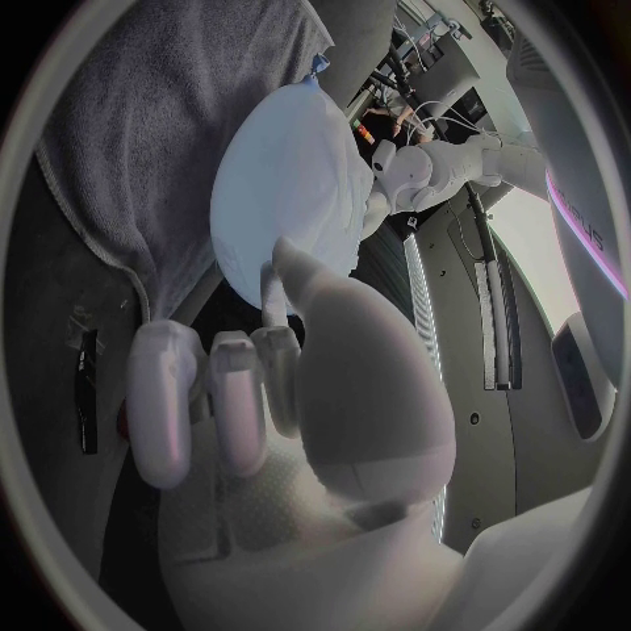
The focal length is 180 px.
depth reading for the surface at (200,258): 215 millimeters.
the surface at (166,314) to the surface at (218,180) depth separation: 69 millimeters.
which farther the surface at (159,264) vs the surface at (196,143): The surface at (159,264).
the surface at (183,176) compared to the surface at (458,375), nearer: The surface at (183,176).
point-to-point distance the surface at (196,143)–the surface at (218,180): 32 millimeters.
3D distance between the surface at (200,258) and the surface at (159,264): 90 millimeters.
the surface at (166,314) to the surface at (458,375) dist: 1607 millimeters.
